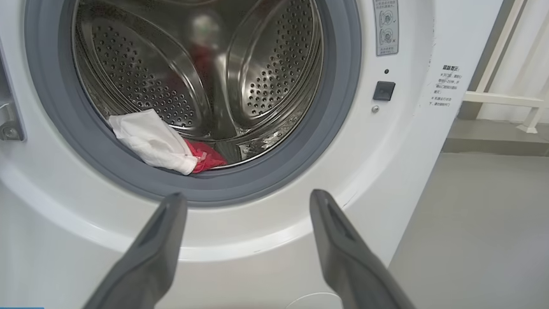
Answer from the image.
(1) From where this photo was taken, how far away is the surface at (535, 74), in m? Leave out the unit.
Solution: 1.447
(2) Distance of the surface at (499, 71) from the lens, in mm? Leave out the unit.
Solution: 1450
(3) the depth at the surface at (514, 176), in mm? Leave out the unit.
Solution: 1283
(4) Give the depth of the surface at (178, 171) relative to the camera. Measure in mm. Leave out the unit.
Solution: 419
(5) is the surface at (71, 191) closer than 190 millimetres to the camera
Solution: no
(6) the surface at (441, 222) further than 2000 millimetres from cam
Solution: no
